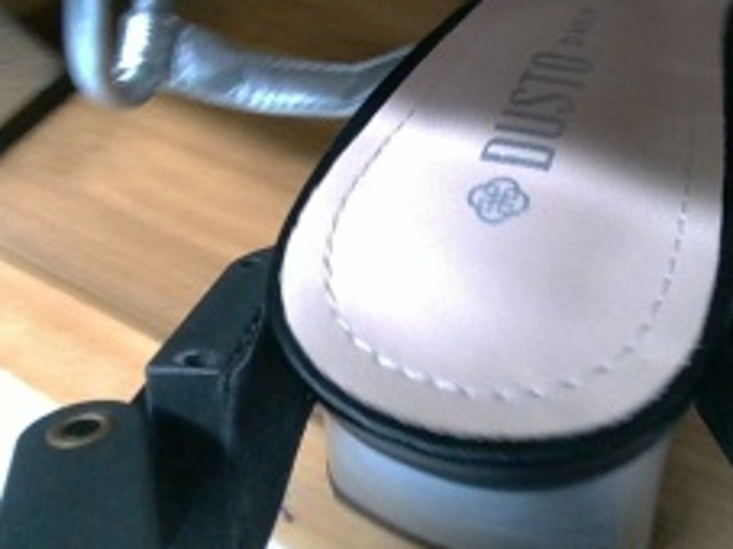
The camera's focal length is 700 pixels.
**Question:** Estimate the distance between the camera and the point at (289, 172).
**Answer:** The camera is 16.5 cm from the point at (289, 172).

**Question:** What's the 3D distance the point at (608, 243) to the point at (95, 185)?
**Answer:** Somewhere around 13.4 cm.

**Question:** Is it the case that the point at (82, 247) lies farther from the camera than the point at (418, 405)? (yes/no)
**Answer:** yes

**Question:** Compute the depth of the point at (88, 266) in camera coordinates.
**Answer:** Estimated at 16.1 cm.

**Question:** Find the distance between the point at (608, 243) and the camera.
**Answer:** That's 7.8 cm.

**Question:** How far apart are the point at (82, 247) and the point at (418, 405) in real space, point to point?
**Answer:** roughly 11.9 cm

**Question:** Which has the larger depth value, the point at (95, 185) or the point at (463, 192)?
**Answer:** It's the point at (95, 185).

